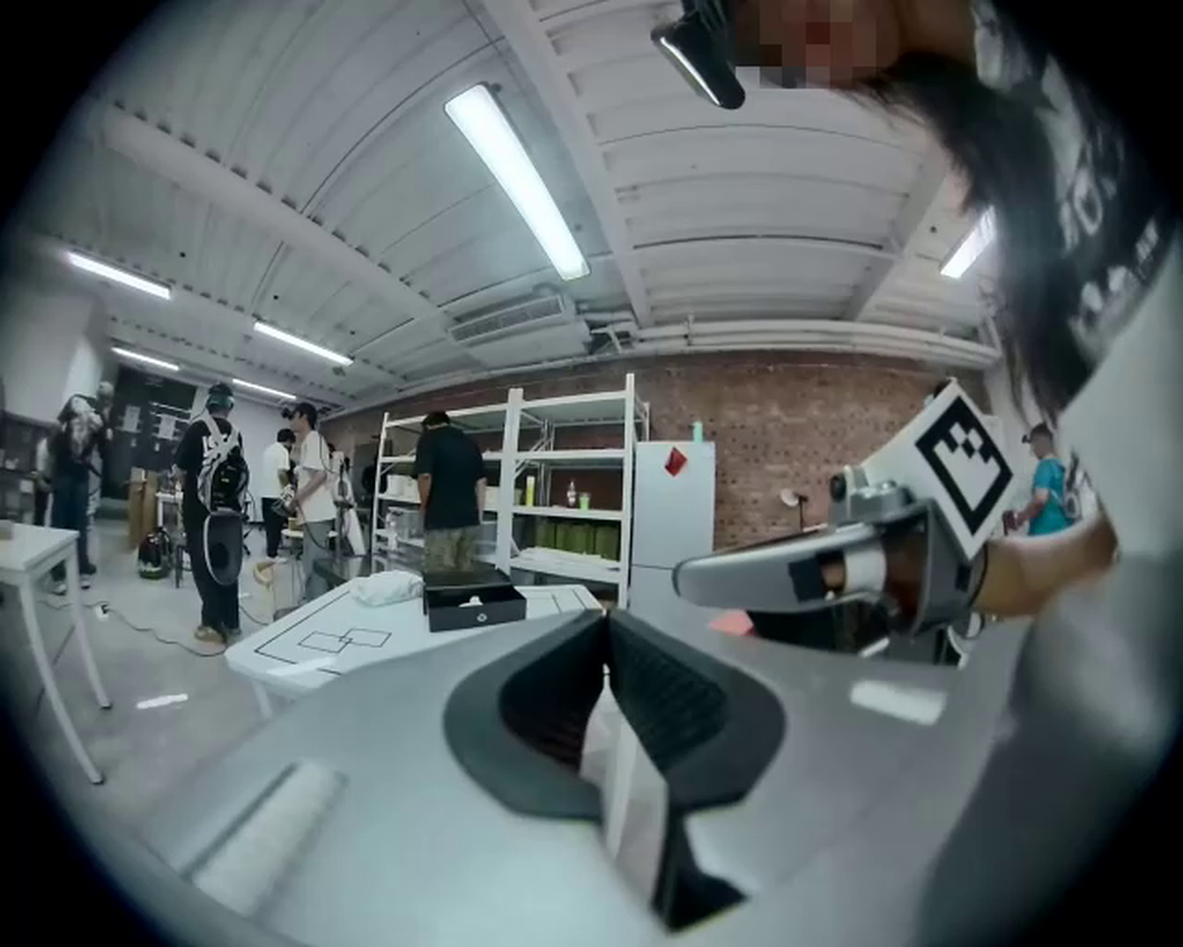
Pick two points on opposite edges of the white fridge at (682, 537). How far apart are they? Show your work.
True size ≈ 51.6 cm
Opposite edges: (633, 537), (712, 537)
Size in the image = 712 − 633 = 79 px
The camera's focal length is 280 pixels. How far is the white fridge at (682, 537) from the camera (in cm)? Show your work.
Distance from the camera = focal length × true size ÷ size in the image = 280 × 51.6 ÷ 79 = 182.9 cm
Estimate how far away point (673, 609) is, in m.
1.691
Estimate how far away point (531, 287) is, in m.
2.168
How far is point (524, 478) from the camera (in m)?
2.721
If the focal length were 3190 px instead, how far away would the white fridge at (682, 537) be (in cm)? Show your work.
Distance from the camera = focal length × true size ÷ size in the image = 3190 × 51.6 ÷ 79 = 2083.6 cm
